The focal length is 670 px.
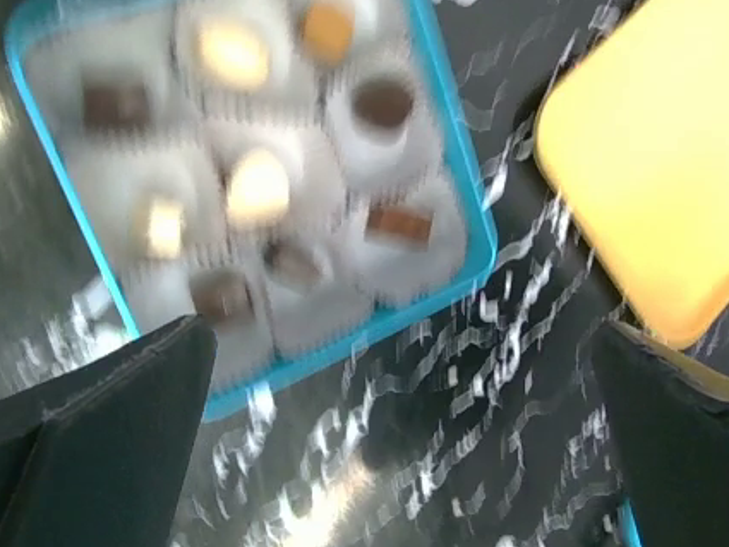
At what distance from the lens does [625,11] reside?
0.43m

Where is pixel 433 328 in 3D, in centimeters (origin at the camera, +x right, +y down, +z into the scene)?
(4.3, 3.4, 41.4)

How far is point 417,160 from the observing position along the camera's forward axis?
39.1 centimetres

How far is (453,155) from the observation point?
1.290 feet

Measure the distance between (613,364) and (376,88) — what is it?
0.898 ft

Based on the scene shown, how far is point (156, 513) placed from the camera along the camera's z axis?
121 millimetres

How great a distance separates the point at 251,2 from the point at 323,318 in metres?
0.17

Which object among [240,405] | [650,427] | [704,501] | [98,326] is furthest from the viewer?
[240,405]

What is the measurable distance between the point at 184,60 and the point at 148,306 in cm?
11.7

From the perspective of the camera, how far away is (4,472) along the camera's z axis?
77 mm

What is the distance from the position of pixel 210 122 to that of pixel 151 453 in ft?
0.76

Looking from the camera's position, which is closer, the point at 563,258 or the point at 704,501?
the point at 704,501

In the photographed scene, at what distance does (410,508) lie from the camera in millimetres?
427

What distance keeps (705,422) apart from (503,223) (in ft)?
1.10

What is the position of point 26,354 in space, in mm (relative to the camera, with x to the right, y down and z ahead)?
(-162, 39, 334)

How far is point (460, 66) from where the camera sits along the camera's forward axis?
39.4 centimetres

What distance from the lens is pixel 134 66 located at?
1.006ft

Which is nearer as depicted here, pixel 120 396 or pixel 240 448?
pixel 120 396

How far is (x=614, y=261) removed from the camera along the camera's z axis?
452mm

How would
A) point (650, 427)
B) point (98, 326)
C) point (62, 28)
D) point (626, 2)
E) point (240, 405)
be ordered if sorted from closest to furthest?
1. point (650, 427)
2. point (62, 28)
3. point (98, 326)
4. point (240, 405)
5. point (626, 2)

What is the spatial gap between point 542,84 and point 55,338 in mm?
316

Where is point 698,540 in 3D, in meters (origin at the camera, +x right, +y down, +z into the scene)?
(0.049, 0.039, 0.094)

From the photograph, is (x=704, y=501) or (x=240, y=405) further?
(x=240, y=405)
